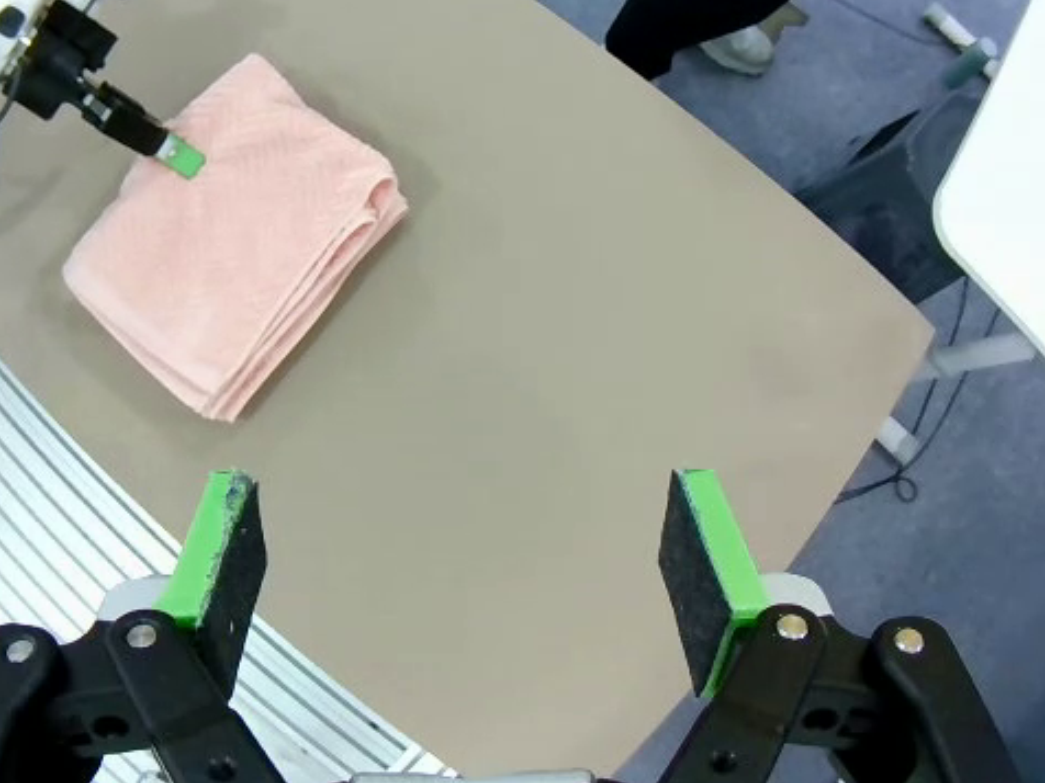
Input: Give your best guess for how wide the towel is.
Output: 0.257 metres
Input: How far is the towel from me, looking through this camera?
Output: 0.643 metres
